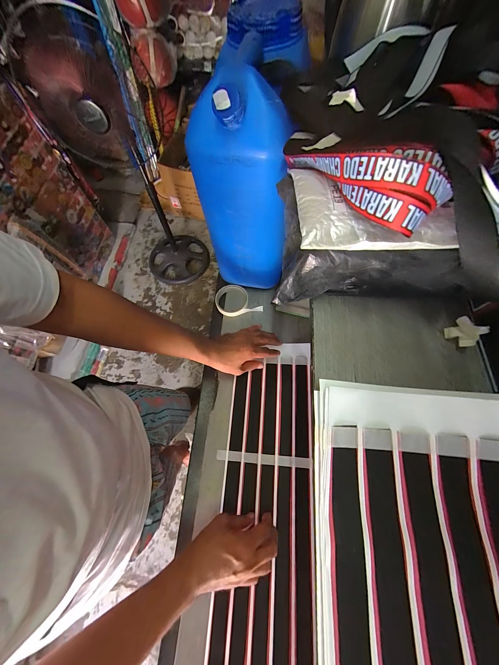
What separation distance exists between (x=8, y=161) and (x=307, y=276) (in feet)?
5.089

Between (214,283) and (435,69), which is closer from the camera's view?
(435,69)

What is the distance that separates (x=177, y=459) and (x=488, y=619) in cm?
89.8

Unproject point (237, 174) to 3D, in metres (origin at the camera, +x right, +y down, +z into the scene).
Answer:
(-0.019, -0.246, 0.382)

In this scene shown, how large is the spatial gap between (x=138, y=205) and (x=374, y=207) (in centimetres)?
214.5

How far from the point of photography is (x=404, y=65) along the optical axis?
303 mm

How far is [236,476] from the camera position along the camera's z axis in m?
0.501

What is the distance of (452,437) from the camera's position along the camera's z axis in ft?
0.780

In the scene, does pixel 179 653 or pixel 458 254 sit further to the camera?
pixel 179 653

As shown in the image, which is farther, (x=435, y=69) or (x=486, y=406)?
(x=435, y=69)

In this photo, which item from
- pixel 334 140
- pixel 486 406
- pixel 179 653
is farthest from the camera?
pixel 179 653

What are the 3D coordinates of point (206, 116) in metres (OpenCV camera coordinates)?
(-0.060, -0.298, 0.339)

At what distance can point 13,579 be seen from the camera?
0.693 feet

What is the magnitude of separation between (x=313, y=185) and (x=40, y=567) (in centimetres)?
46.8

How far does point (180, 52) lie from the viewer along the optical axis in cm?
167.5

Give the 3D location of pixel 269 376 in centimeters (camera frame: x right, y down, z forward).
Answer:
(4.7, 10.8, 59.4)

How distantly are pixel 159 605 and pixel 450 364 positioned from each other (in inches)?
18.35

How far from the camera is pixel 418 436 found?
241 millimetres

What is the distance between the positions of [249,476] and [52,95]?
137.7cm

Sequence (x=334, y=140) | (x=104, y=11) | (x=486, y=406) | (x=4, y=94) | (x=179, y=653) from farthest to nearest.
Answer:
(x=104, y=11) → (x=4, y=94) → (x=179, y=653) → (x=334, y=140) → (x=486, y=406)

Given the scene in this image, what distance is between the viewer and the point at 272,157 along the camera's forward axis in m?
0.349

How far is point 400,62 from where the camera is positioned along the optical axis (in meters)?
0.303

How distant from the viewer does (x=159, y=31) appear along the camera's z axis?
1.487 meters
